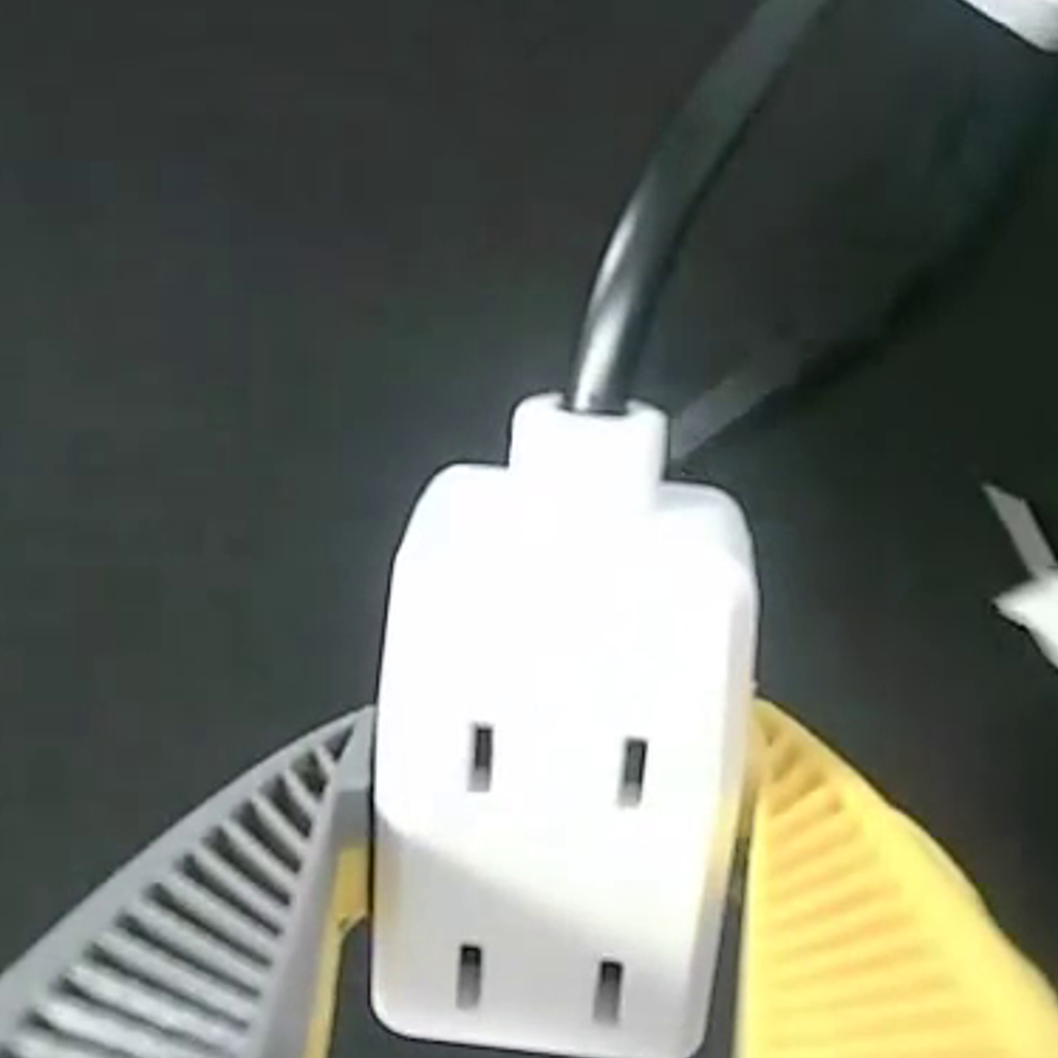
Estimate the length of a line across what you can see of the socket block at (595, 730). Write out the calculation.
Real span ≈ 3.1 cm
Edges: (379, 706), (744, 748)
Span in pixels = sqrt((744 - 379)^2 + (748 - 706)^2) = 367 px
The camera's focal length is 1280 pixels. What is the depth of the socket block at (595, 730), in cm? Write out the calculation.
Depth = focal length * real span / span in pixels = 1280 * 3.1 / 367 = 10.8 cm
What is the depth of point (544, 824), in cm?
11.1
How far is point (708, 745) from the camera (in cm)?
10.8
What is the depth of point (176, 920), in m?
0.095
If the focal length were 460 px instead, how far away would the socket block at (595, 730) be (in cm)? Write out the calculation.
Depth = focal length * real span / span in pixels = 460 * 3.1 / 367 = 3.9 cm
